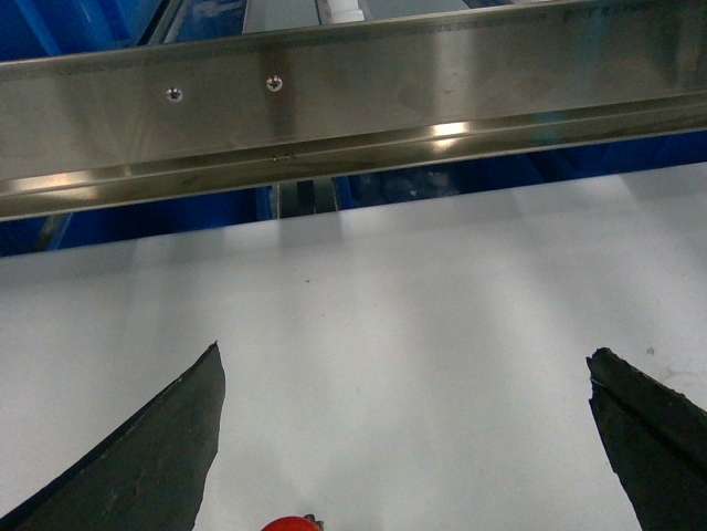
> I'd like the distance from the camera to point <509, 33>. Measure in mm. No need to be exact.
255 mm
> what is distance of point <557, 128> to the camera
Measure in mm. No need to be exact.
318 mm
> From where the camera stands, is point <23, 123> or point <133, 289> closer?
point <23, 123>
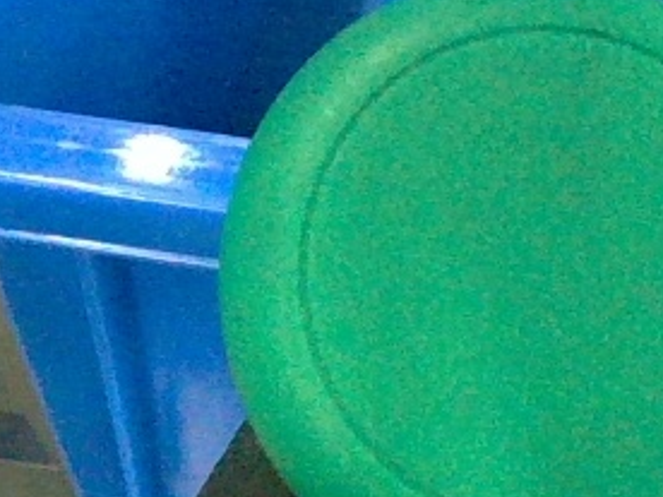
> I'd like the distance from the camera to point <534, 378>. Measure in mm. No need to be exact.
63 mm
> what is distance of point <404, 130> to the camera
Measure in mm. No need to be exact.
64 mm
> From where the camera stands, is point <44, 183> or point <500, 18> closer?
point <500, 18>
